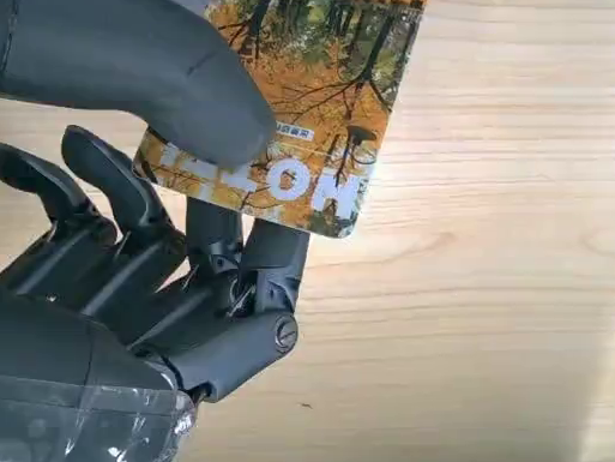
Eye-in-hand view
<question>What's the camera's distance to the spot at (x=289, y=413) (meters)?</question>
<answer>0.325 meters, roughly.</answer>
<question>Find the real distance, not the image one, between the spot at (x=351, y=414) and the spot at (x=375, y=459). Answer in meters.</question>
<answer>They're about 0.049 meters apart.</answer>
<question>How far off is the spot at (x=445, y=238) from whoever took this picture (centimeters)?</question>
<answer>Depth: 29.5 centimeters.</answer>
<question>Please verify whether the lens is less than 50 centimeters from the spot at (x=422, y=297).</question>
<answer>yep</answer>
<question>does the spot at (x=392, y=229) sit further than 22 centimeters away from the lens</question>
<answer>yep</answer>
